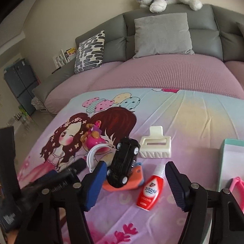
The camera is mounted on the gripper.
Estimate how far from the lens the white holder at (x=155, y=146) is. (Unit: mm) 165 millimeters
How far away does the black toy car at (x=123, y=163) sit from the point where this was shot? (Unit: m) 0.150 meters
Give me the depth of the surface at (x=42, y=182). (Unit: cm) 8.7 centimeters
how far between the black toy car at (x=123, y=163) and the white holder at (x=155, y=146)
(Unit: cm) 5.5 centimeters
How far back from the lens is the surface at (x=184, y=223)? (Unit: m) 0.091 meters
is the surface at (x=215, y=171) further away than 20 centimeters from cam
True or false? false
